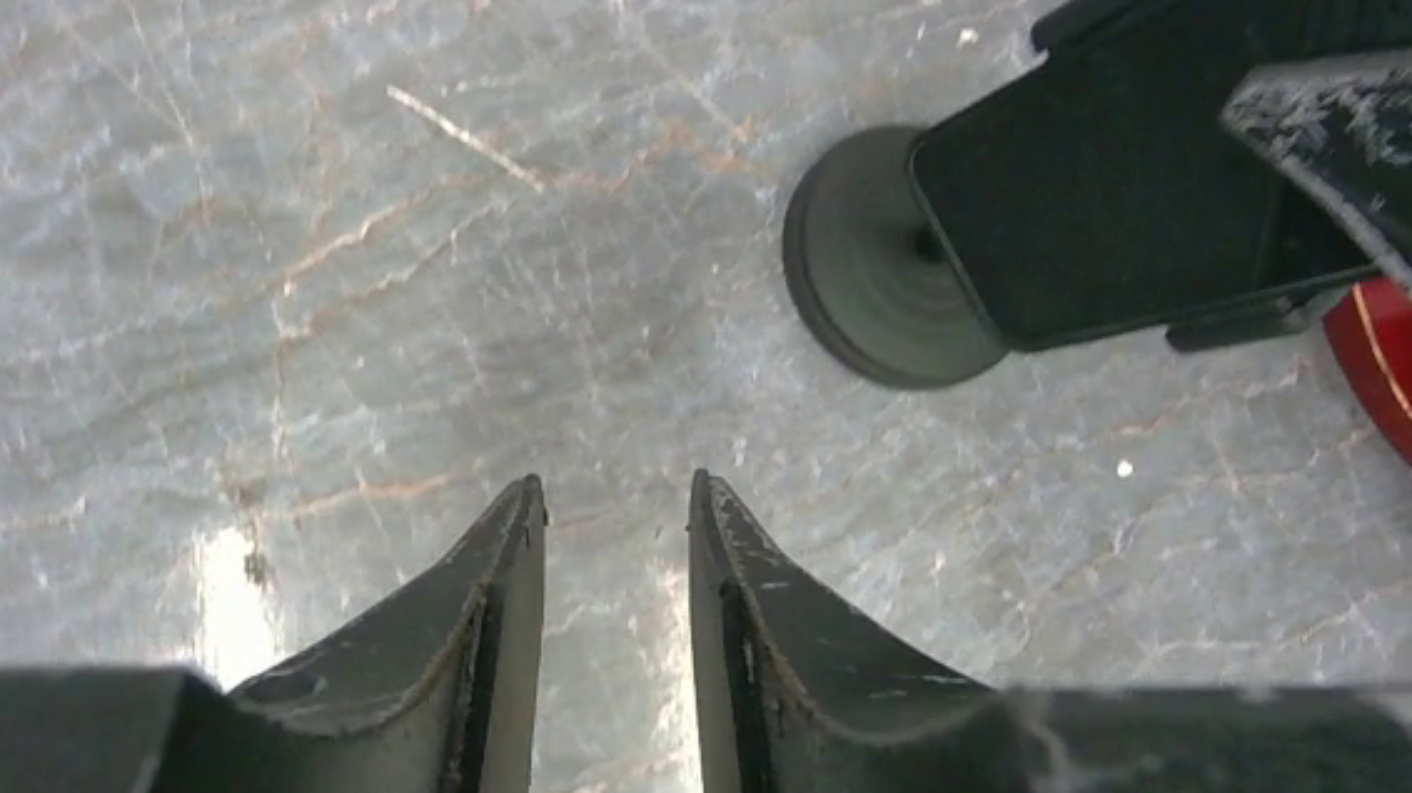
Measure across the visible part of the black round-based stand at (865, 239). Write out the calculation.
Physical size: about 10.5 cm
Endpoints: (830, 150), (925, 388)
Size in the image = sqrt((925 - 830)^2 + (388 - 150)^2) = 256 px
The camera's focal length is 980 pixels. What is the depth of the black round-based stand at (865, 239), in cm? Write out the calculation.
Depth = focal length * physical size / size in the image = 980 * 10.5 / 256 = 40.2 cm
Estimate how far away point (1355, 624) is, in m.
0.43
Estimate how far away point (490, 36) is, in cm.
38.7
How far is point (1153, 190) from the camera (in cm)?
24.8
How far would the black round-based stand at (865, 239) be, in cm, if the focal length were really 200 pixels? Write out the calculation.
Depth = focal length * physical size / size in the image = 200 * 10.5 / 256 = 8.2 cm
